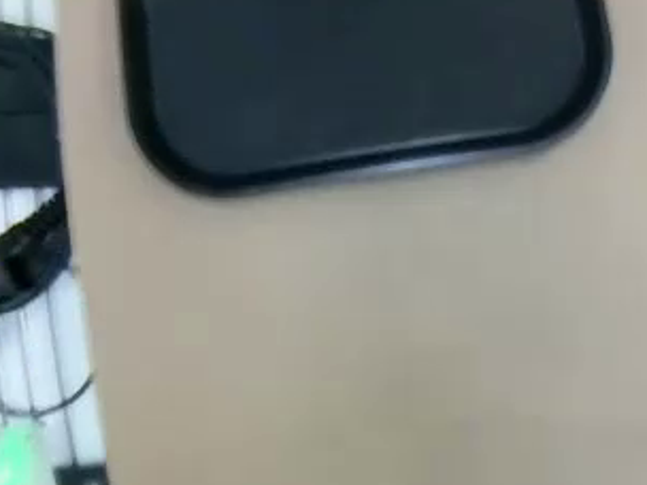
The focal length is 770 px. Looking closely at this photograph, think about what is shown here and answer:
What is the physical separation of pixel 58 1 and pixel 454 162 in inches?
10.14

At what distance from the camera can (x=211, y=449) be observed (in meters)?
0.421

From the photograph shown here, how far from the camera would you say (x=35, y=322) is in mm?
599

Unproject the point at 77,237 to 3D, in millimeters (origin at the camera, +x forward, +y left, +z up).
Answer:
(435, 142, 5)

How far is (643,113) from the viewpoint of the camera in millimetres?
396

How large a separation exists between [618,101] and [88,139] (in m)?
0.298

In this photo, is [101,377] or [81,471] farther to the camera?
[81,471]

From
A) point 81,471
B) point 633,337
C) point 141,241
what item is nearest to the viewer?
point 633,337

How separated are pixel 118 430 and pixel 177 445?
37 millimetres

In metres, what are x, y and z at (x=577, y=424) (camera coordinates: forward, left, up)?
(0.396, -0.137, -0.098)

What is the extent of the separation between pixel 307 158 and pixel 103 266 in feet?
0.431

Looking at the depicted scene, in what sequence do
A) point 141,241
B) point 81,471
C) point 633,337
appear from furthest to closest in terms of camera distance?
point 81,471 → point 141,241 → point 633,337

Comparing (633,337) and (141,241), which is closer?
(633,337)

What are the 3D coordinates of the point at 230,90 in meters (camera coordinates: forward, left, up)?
(0.424, 0.052, 0.085)

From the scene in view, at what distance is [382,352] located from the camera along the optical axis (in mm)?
411

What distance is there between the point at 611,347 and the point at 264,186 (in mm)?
206

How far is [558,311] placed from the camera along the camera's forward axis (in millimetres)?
399

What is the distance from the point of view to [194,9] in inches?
16.89

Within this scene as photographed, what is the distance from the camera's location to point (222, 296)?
423mm

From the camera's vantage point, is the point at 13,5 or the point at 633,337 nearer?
the point at 633,337

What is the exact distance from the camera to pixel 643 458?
0.390 m

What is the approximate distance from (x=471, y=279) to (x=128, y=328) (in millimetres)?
193

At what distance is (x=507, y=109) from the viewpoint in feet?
1.324
